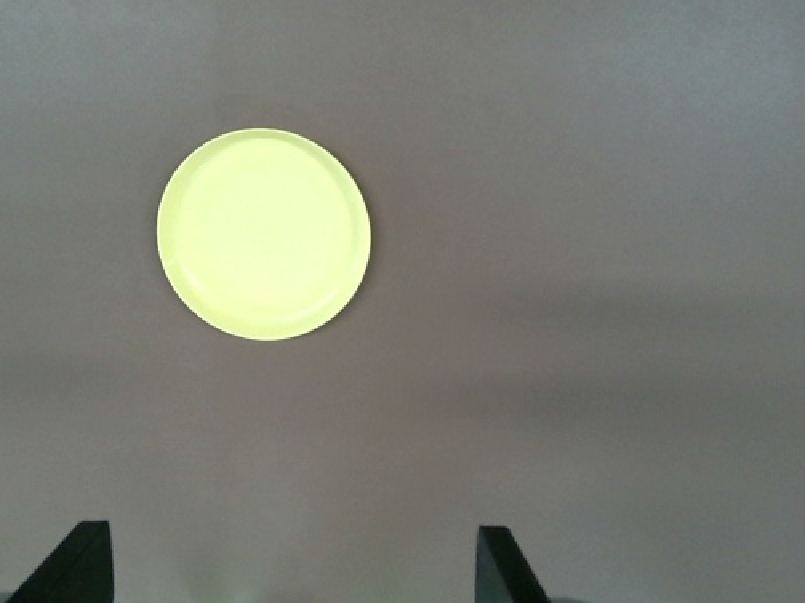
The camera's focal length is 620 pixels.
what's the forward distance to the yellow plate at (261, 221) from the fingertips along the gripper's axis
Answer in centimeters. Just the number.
39.7

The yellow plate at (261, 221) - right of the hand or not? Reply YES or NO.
NO

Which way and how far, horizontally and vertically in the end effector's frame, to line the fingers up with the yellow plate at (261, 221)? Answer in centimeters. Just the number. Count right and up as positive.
(-5.6, 9.8)

